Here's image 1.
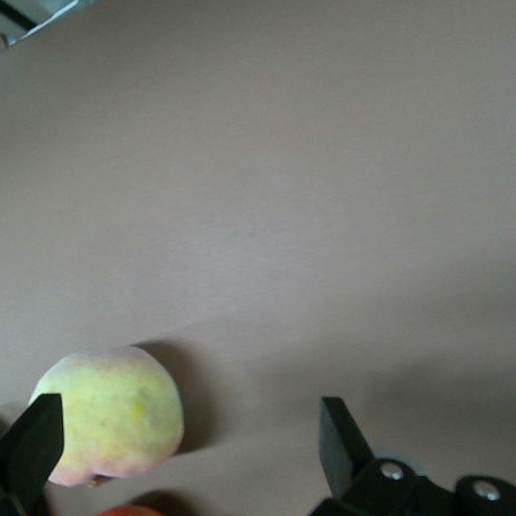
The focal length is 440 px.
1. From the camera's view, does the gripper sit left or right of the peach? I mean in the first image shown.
right
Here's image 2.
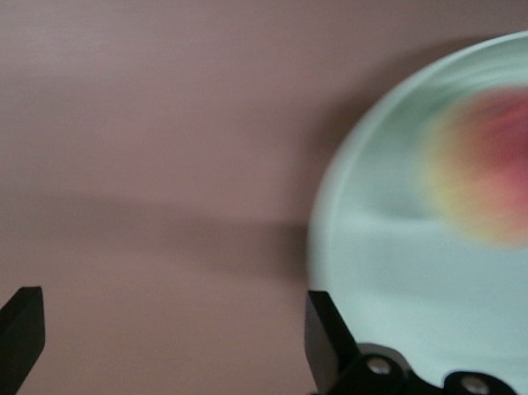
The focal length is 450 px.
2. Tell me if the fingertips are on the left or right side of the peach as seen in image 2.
left
